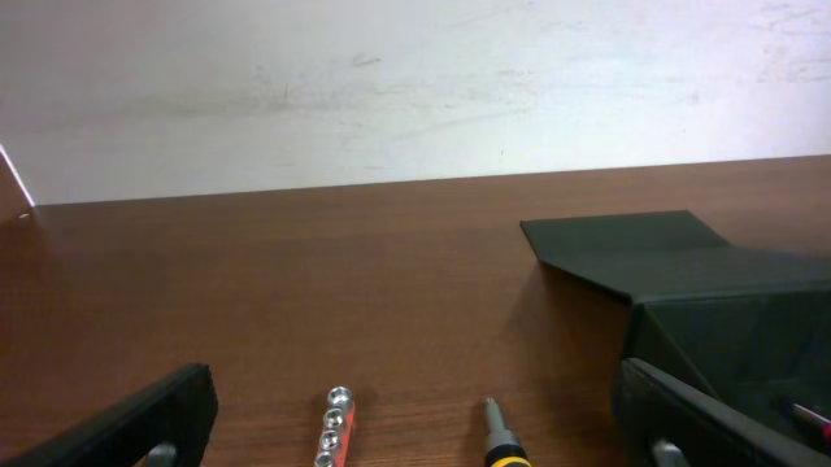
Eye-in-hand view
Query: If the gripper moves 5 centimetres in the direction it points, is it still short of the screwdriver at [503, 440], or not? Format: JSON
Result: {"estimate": true}
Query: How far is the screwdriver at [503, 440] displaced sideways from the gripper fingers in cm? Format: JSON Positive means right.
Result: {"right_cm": 5.0}
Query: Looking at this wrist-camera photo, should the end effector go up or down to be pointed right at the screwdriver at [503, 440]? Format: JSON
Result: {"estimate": "down"}
